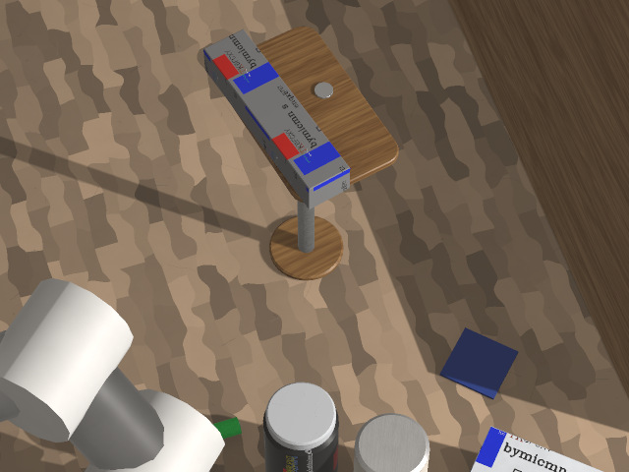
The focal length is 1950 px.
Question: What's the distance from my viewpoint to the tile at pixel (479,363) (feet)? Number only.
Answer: 6.8

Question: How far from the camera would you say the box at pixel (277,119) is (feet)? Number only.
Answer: 6.2

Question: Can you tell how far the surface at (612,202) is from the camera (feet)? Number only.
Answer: 8.6

